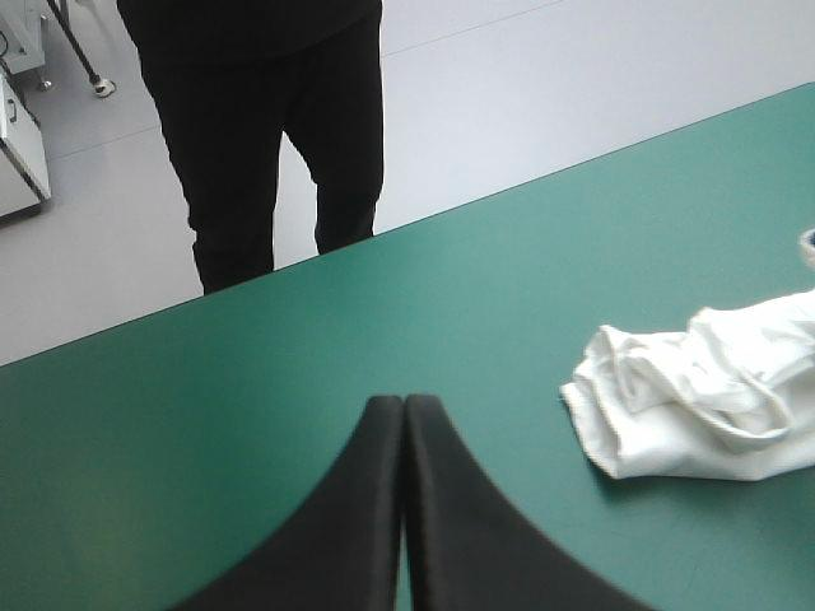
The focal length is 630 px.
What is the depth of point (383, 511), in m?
0.078
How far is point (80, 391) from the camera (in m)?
0.658
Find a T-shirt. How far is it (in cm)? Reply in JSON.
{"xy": [702, 401], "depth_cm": 50.8}
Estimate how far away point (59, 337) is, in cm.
191.6
